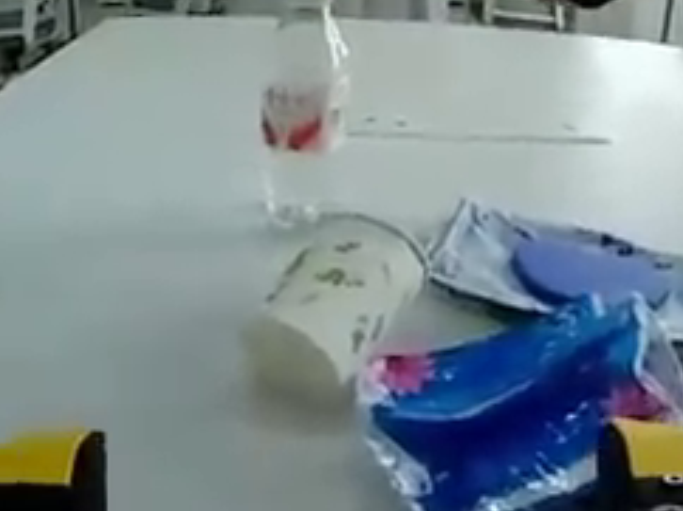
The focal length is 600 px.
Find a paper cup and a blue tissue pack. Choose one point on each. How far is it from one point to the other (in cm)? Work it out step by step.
Paper cup: pixel (337, 297), depth ≈ 26.4 cm
Blue tissue pack: pixel (481, 249), depth ≈ 38.9 cm
Difference in the image plane ≈ 9.3 cm
Depth difference = 38.9 − 26.4 = 12.5 cm
Straight-line distance = √(difference in the image plane² + depth difference²) = √(9.3² + 12.5²) = 15.6 cm
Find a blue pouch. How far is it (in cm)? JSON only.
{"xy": [481, 430], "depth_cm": 22.9}
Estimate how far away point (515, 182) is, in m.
0.516
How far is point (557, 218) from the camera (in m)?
0.454
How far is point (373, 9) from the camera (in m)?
1.355
